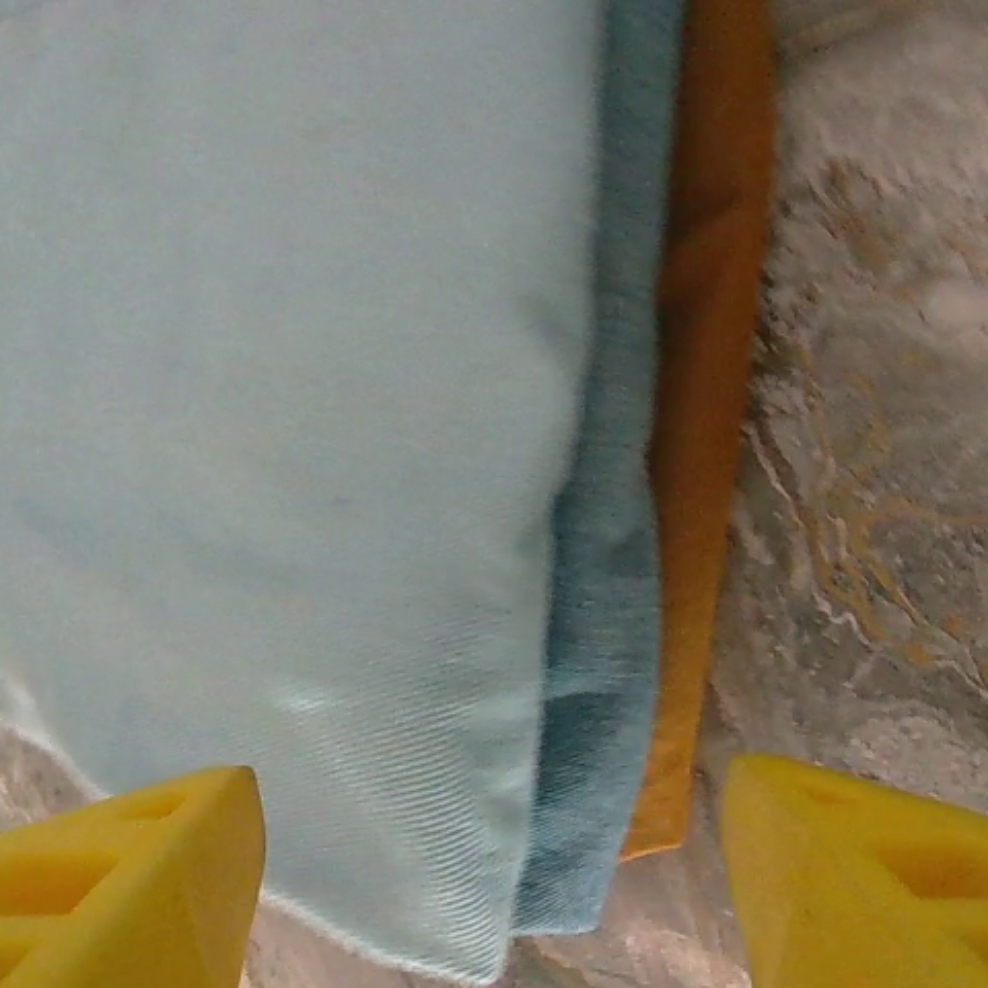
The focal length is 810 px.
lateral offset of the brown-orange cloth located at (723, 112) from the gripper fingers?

Right by 5.9 cm.

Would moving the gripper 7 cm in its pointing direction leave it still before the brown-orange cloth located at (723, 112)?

Yep.

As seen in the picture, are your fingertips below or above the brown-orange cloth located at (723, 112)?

Below.

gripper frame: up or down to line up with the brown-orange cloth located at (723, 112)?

Up.

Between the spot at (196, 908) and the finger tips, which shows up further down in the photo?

The spot at (196, 908).

